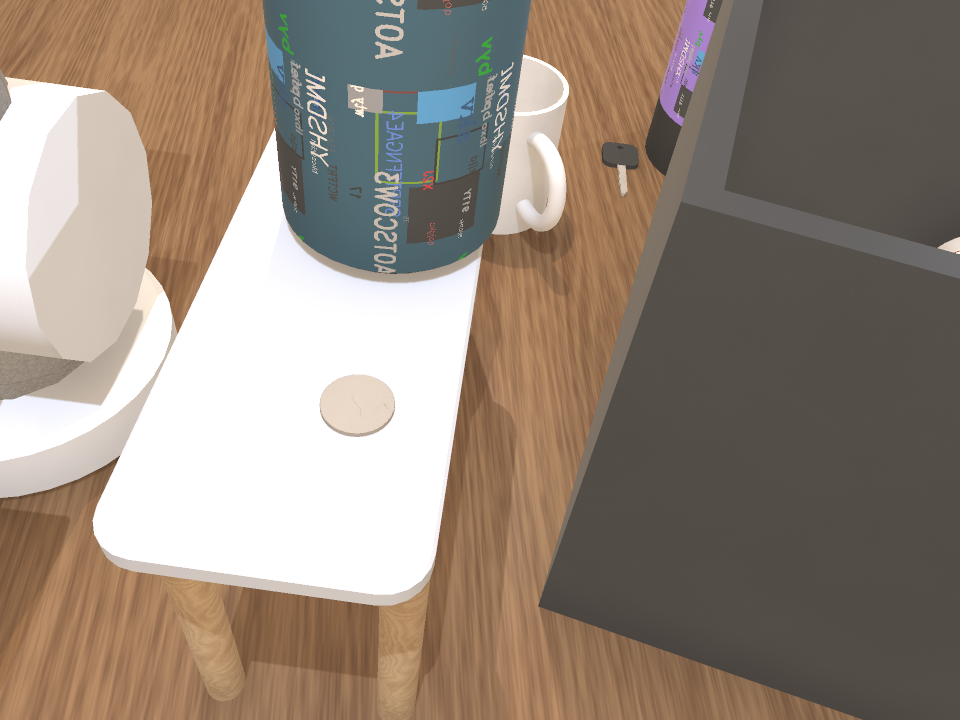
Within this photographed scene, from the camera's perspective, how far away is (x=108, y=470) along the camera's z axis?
0.38 meters

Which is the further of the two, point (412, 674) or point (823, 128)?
point (823, 128)

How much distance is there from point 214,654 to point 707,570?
17.6 centimetres

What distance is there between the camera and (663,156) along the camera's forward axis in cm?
57.1

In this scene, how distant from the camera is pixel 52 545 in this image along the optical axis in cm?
35.6

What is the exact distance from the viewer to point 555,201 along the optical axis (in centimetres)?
46.3

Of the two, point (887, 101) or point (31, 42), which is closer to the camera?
point (887, 101)

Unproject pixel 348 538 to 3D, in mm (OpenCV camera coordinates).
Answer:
(-32, 44, 204)

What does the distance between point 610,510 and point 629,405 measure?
0.06 meters

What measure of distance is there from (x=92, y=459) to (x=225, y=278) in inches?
6.43

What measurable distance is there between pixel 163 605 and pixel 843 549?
0.860 ft

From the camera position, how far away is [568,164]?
575mm

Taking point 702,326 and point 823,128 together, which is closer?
point 702,326

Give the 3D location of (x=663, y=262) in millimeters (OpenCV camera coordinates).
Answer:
(46, -24, 209)

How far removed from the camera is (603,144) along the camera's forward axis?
589mm

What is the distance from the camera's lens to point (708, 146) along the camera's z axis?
0.694ft

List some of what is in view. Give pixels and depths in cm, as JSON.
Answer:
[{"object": "coin", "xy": [357, 405], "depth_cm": 22.9}]

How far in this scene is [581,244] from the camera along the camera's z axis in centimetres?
52.1
